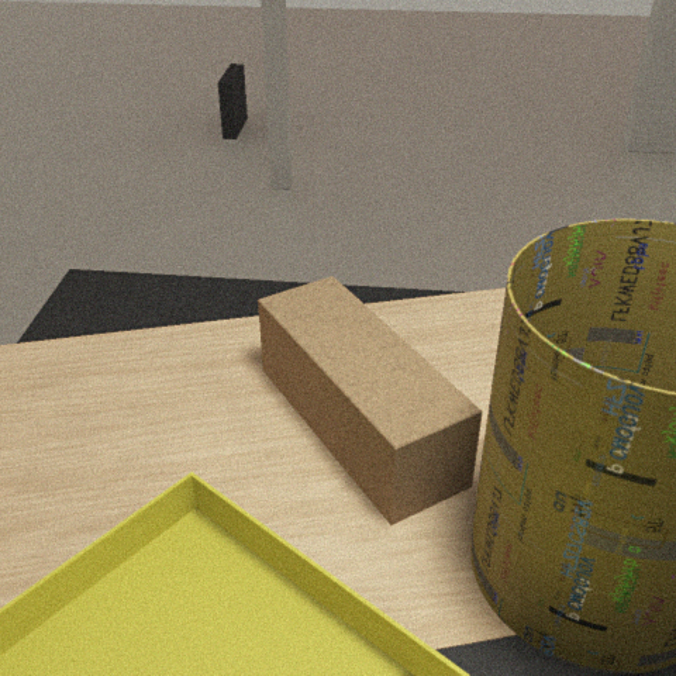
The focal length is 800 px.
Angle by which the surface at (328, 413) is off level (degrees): 90 deg
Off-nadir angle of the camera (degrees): 53 deg
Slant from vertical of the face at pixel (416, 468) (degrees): 0 deg
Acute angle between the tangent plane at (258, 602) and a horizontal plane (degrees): 0 deg
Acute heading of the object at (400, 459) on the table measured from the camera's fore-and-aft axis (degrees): 31 deg
